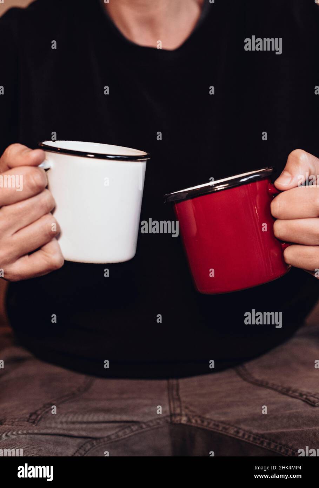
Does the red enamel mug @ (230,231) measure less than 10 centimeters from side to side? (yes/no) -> yes
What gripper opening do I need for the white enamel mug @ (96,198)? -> ~8.9 centimeters
